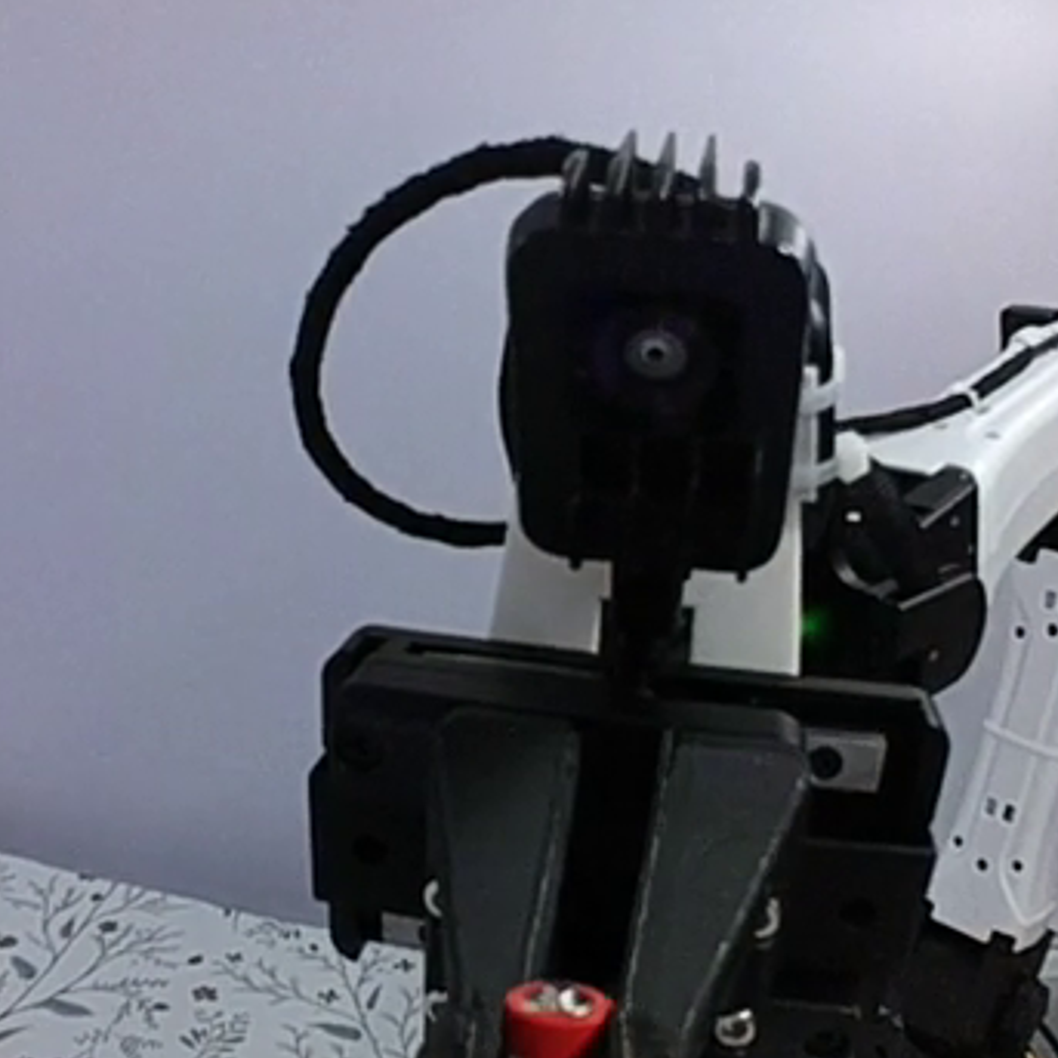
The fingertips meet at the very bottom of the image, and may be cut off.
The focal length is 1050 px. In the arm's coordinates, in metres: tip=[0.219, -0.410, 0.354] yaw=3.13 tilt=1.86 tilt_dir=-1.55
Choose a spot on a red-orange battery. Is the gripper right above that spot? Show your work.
Red-orange battery: pixel (559, 1022)
Going straight down, the gripper lands: below the picture
Error right in the picture ≈ 0.001 m
Error up in the picture ≈ -0.006 m (measured parallel to the ground, though from here the point appears above the landing spot)
Picture right, in the arm's axes = (cos(yaw), sin(yaw)) = (cos(3.13), sin(3.13)) = (-1.000, 0.012)
Picture up, in the arm's axes = (-sin(yaw), cos(yaw)) = (-0.012, -1.000)
Move = error right × picture right + error up × picture up = 0.001 × (-1.000, 0.012) + (-0.006) × (-0.012, -1.000) = (-0.001, 0.006) m
New position = tip + move = (0.219, -0.410) + (-0.001, 0.006) = (0.218, -0.404) m
Length of the move = √((-0.001)² + 0.006²) = 0.006 m
Lined up (within 0.02 m)? 0.006 < 0.02, so yes
